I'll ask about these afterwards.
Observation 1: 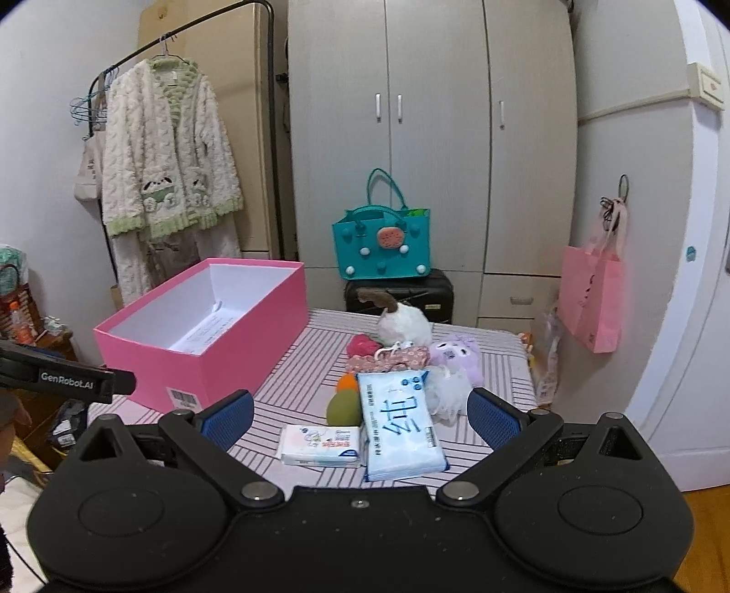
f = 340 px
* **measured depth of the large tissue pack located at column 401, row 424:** 0.333 metres
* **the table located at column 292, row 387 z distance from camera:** 0.436 metres
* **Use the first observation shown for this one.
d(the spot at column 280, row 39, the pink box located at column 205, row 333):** 1.336 metres
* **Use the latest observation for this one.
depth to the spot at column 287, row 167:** 1.200 metres
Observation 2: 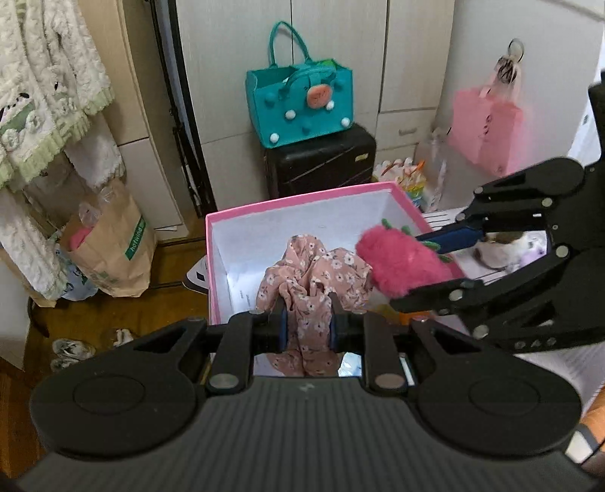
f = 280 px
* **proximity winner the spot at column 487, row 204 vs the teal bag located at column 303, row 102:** the spot at column 487, row 204
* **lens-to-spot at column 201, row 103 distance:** 0.772 metres
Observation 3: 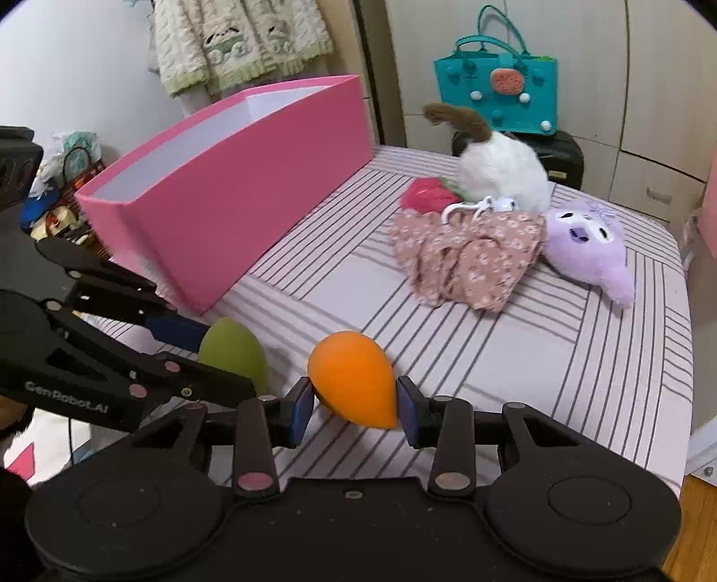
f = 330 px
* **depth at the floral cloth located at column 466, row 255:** 0.191 metres
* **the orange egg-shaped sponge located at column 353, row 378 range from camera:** 0.137 metres
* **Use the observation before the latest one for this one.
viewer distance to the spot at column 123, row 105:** 0.749 metres
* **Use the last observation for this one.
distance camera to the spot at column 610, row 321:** 0.179 metres
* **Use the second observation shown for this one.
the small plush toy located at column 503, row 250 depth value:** 0.306 metres
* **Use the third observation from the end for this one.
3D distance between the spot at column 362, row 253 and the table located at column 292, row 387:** 0.699 metres
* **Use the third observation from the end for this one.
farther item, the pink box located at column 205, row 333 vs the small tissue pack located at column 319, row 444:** the pink box
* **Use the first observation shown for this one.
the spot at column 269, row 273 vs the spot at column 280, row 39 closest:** the spot at column 269, row 273
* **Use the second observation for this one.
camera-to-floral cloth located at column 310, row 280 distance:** 0.145 metres
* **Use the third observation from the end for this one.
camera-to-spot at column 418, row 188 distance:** 1.115 metres
